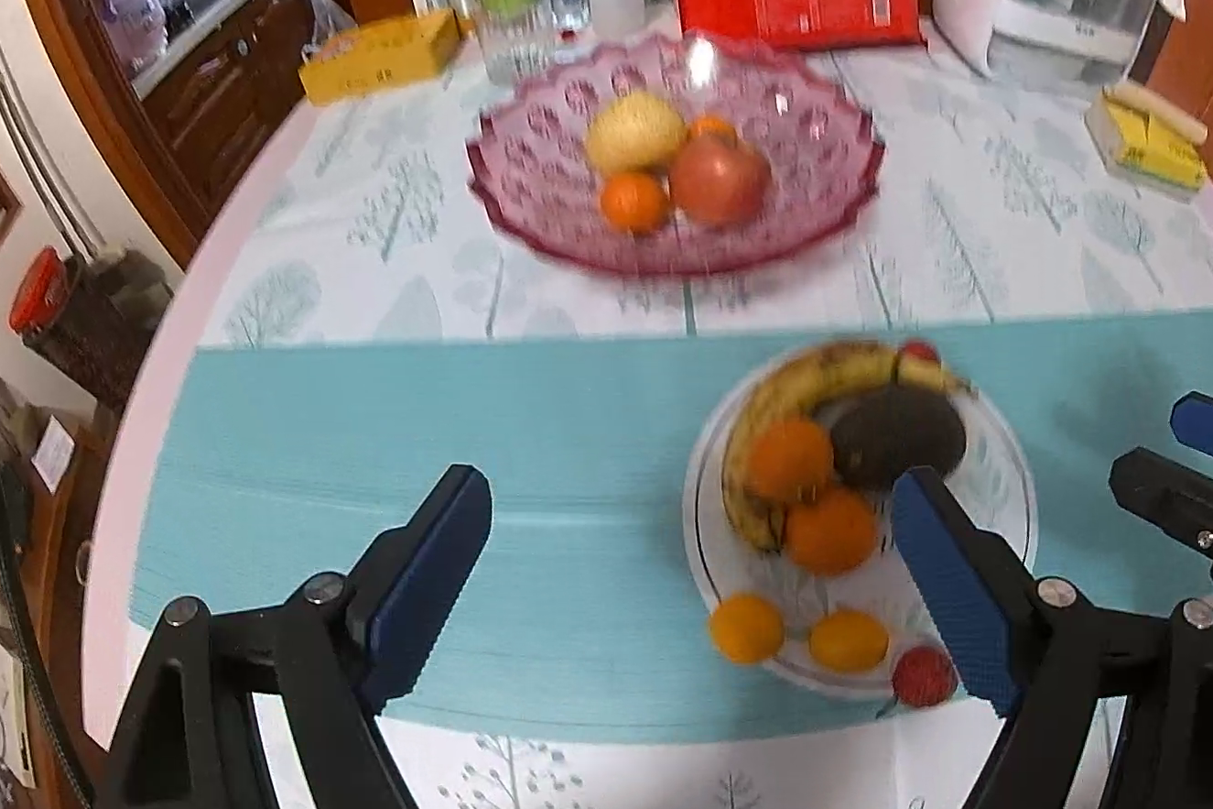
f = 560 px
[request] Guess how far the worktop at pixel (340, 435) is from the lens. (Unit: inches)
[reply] Around 11.7 inches.
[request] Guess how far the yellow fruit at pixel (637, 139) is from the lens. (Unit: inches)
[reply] Around 14.4 inches.
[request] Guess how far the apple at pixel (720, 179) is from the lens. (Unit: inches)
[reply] Around 13.8 inches.
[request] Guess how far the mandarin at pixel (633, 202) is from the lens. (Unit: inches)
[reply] Around 14.1 inches.
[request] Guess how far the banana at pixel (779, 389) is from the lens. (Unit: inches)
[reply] Around 11.1 inches.
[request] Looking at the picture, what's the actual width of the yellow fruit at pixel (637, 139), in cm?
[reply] Around 7.1 centimetres.
